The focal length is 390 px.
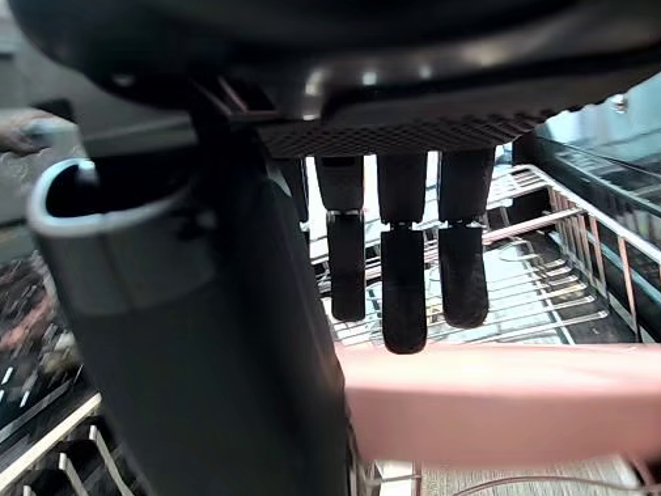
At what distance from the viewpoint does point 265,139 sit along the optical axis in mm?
77

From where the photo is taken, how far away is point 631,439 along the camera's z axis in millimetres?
132

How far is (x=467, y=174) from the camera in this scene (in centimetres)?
12.6

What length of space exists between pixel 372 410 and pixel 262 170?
0.433 ft

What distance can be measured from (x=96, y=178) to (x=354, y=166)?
0.08 metres

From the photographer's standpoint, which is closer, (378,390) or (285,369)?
(285,369)

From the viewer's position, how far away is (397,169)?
0.12 meters

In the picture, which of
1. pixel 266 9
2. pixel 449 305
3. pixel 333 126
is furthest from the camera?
pixel 449 305

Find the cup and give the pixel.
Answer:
[526,399]

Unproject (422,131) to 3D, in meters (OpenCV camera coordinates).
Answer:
(0.018, -0.023, 0.077)

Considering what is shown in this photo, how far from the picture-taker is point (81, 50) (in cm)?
5.1

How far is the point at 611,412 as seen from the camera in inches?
5.14

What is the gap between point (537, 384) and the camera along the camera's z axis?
0.15 meters

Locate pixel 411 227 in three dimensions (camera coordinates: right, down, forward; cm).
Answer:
(2.9, -0.8, 14.0)

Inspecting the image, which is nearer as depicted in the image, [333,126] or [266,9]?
[266,9]

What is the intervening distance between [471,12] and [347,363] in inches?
5.78

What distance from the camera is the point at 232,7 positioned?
0.152 feet

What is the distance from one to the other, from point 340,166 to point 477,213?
0.05m
